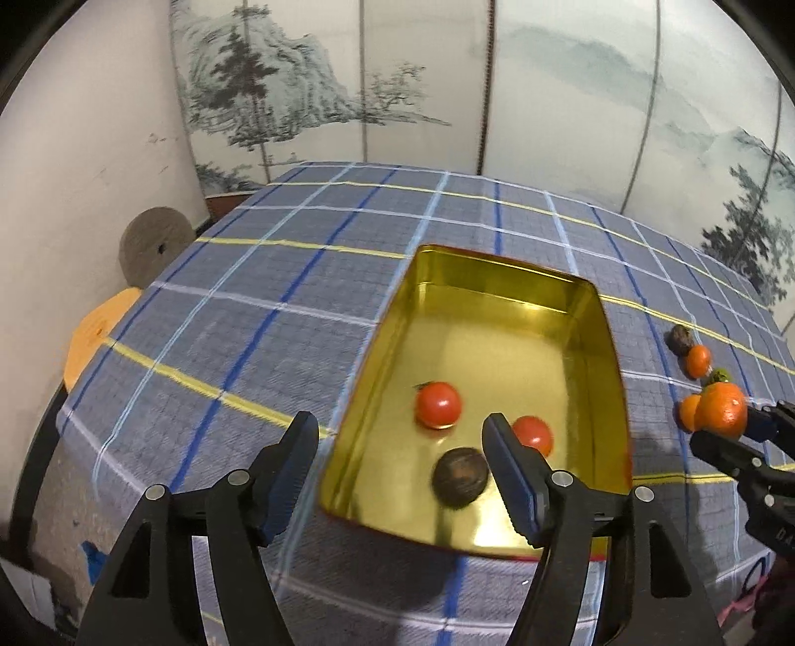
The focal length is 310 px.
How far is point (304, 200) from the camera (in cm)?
45.9
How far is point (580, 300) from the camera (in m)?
0.256
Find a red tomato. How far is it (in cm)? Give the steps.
Position in the image: (437, 409)
Edge pixels: (438, 382), (438, 429)
Size in pixels = 429 - 382 = 47 px
Real size ≈ 3.1 cm
Depth = focal length · real size / size in pixels = 310 · 3.1 / 47 = 20.4 cm
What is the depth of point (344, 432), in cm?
16.0
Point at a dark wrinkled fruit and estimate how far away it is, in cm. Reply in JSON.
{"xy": [459, 478], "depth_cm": 16.0}
